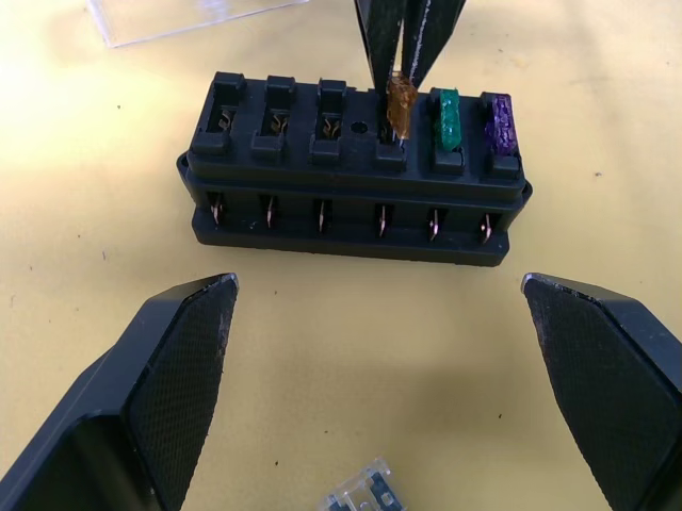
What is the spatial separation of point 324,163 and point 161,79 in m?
0.090

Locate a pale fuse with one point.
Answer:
(363, 498)

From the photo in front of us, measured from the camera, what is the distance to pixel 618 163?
14.4 centimetres

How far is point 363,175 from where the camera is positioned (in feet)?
0.353

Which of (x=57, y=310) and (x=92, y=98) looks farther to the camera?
(x=92, y=98)

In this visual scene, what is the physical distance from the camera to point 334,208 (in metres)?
0.117

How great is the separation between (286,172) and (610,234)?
101mm

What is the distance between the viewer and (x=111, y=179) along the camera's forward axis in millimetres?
135

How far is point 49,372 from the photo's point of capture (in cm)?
10.4

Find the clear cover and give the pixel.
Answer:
(191, 16)

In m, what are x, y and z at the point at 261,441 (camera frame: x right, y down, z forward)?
(-0.019, 0.046, 0.100)

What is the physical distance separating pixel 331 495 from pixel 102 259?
3.52 inches

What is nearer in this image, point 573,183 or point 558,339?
point 558,339

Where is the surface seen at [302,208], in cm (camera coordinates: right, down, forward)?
(-1.1, -1.1, 11.8)

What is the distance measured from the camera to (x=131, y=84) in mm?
156

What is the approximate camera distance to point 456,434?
0.100 m

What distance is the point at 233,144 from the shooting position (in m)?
0.112

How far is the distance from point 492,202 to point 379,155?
3.3cm

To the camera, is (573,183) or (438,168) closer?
(438,168)
